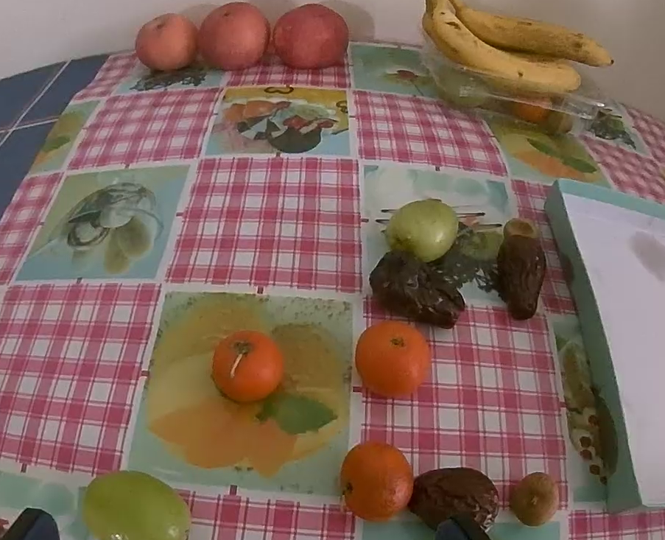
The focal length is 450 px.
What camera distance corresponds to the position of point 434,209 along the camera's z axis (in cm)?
27.7

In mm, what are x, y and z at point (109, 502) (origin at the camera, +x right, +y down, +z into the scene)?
(-95, 98, 158)

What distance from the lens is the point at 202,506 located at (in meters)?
0.19

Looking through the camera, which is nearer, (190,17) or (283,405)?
(283,405)

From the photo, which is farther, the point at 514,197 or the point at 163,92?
the point at 163,92

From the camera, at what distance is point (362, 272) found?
285 mm

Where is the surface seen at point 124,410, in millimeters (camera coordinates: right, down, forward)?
(-111, 73, 216)

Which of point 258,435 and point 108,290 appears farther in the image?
point 108,290

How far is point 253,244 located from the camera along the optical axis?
0.29 m

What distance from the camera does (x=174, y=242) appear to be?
29.3cm

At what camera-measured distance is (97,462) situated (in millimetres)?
196

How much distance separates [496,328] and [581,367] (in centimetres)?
6.4

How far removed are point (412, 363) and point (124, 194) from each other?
0.25m

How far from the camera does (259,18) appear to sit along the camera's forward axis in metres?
0.42

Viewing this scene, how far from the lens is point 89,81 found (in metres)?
0.45

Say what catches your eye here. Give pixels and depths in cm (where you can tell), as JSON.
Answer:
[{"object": "checked tablecloth", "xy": [258, 216], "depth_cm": 30.9}, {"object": "clear plastic box", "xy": [515, 98]}, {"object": "small brown fruit", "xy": [535, 497], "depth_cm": 18.4}, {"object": "green grape-like fruit", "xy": [136, 514], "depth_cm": 15.7}, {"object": "dark wrinkled fruit", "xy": [454, 497], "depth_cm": 17.8}, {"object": "green round fruit", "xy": [421, 228], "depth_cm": 26.7}]

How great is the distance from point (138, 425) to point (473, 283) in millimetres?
221

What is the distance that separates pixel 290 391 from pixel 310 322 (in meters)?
0.04
